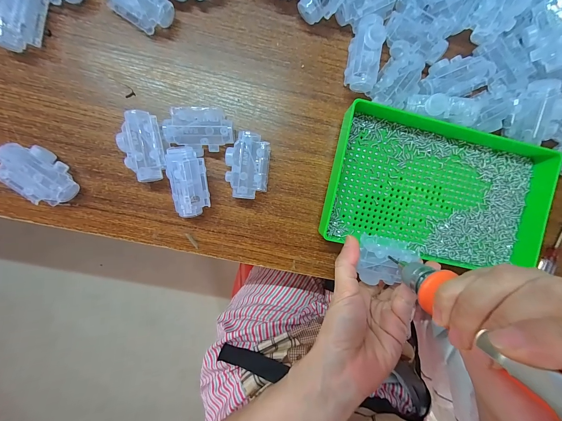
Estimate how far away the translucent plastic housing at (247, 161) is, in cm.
27.3
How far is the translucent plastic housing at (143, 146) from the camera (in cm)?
26.1
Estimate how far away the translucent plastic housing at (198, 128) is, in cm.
26.6
